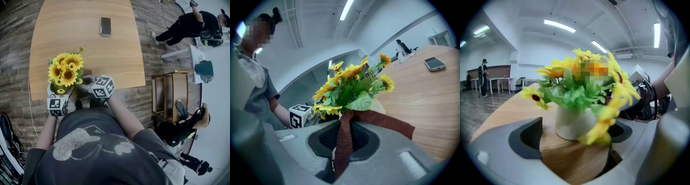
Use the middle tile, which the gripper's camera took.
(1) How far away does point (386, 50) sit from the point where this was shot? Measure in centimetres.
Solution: 188.3 centimetres
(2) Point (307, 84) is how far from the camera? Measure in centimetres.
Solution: 474.0 centimetres
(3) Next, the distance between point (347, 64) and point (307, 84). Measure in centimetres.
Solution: 432.0 centimetres
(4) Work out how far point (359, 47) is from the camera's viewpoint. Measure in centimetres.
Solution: 258.7 centimetres
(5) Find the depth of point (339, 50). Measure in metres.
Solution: 2.129 metres
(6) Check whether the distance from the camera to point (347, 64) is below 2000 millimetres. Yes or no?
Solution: No
